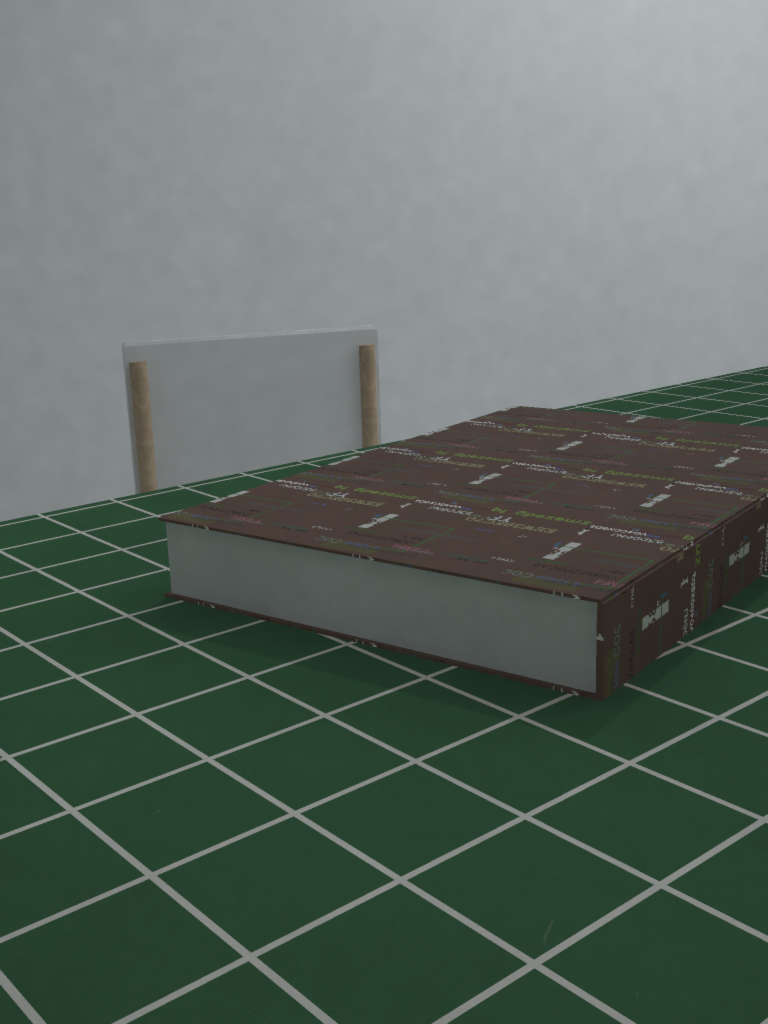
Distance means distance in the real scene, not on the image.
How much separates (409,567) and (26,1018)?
0.176 meters

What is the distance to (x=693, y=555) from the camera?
0.359 meters

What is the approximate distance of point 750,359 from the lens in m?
3.015

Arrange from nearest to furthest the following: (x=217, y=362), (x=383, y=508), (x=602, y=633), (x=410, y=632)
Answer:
(x=602, y=633) < (x=410, y=632) < (x=383, y=508) < (x=217, y=362)

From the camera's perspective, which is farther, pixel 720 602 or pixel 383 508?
pixel 383 508

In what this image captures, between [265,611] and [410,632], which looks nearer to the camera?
[410,632]

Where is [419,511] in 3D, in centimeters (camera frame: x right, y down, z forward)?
(1.2, 0.0, 40.4)

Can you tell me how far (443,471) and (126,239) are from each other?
6.992ft

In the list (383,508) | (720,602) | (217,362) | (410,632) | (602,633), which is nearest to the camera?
(602,633)

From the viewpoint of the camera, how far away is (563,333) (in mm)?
2823

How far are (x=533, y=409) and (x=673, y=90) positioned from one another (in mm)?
2454

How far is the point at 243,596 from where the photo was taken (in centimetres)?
39.4

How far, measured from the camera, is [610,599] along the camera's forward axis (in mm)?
313

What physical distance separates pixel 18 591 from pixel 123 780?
0.163 m

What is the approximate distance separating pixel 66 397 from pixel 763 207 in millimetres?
1757

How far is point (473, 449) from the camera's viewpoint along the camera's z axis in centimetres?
49.9

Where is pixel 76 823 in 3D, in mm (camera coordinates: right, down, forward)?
(-69, 70, 264)

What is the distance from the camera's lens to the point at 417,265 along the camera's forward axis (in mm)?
2662

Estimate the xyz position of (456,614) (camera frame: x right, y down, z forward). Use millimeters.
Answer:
(21, 30, 342)

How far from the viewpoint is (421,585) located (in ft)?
1.140

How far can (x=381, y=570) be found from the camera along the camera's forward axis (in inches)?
13.99

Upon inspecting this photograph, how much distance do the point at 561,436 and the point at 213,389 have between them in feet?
4.686
